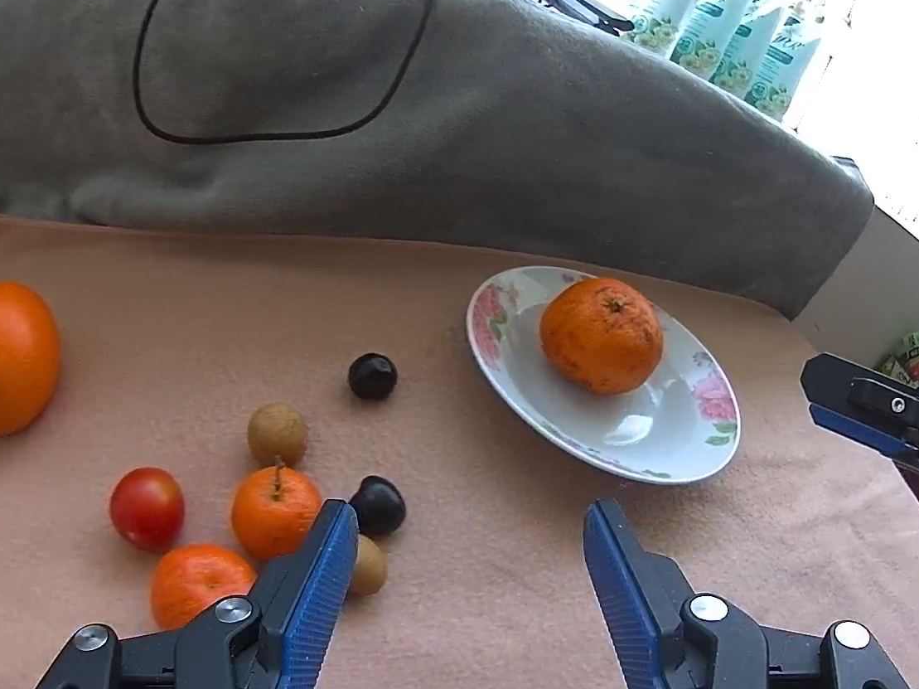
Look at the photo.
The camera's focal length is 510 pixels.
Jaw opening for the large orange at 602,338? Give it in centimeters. Edge to edge, the large orange at 602,338 spans 7.0 centimeters.
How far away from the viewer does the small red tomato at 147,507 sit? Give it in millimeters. The camera sees the small red tomato at 147,507 at a depth of 156 millimeters.
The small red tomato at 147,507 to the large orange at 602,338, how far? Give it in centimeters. The estimated distance from the large orange at 602,338 to the small red tomato at 147,507 is 23.3 centimeters.
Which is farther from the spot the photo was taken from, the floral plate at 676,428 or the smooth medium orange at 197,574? As for the floral plate at 676,428 and the smooth medium orange at 197,574, the farther away is the floral plate.
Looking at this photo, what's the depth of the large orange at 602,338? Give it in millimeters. From the lens, the large orange at 602,338 is about 270 millimeters away.
